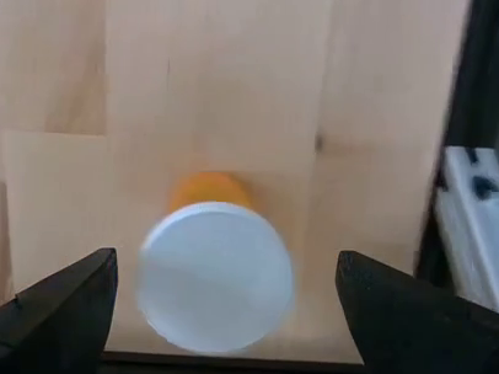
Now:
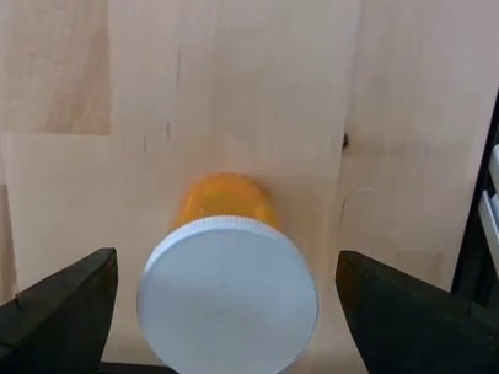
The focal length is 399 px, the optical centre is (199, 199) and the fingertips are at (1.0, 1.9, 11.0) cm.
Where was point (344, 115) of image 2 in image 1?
[317, 117]
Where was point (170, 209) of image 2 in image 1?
[159, 205]
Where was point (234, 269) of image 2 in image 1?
[221, 247]
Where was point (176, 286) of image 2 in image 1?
[170, 264]
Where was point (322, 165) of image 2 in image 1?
[298, 163]
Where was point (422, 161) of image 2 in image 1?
[385, 160]
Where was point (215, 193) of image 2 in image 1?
[201, 188]
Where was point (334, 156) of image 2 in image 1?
[309, 155]
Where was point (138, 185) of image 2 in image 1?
[130, 182]
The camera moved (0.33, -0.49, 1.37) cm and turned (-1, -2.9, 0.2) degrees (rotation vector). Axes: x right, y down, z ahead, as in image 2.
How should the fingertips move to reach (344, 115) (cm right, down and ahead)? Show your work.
Same point in image 1: (317, 117)
Lens distortion: small
Without the rotation = (317, 117) rotated by (1, 2.9, -0.2) degrees = (340, 108)
Shift in y = 108 − 115 = -7 px, too small to triangulate
Depth by eye ≈ 14.3 cm
Right of the camera = (x − centre x) × depth ÷ focal length = (344 − 199) × 14.3 ÷ 399 = 5.2 cm
Down from the camera = (y − centre y) × depth ÷ focal length = (115 − 199) × 14.3 ÷ 399 = -3.0 cm
From the fingertips = (right, down, depth) − fingertips = (5.2, -3.0, 14.3) − (1.0, 1.9, 11.0) = (4.2, -4.9, 3.3) cm
Between the fingers? no
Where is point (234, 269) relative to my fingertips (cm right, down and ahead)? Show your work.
Same point in image 1: (221, 247)
Lens distortion: small
Without the rotation = (221, 247) rotated by (1, 2.9, -0.2) degrees = (241, 240)
Shift in y = 240 − 269 = -29 px
Pixels from centre = 240 − 199 = 41 px
Depth = (focal length × move down − pixels from centre × move ahead) ÷ shift = (399 × (-0.49) − 41 × 1.37) ÷ (-29) = (-195.51 − 56.17) ÷ (-29) = -251.68 ÷ (-29) = 8.7 cm
Right of the camera = (x − centre x) × depth ÷ focal length = (234 − 199) × 8.7 ÷ 399 = 0.8 cm
Down from the camera = (y − centre y) × depth ÷ focal length = (269 − 199) × 8.7 ÷ 399 = 1.5 cm
From the fingertips = (right, down, depth) − fingertips = (0.8, 1.5, 8.7) − (1.0, 1.9, 11.0) = (-0.2, -0.4, -2.3) cm
Between the fingers? maybe
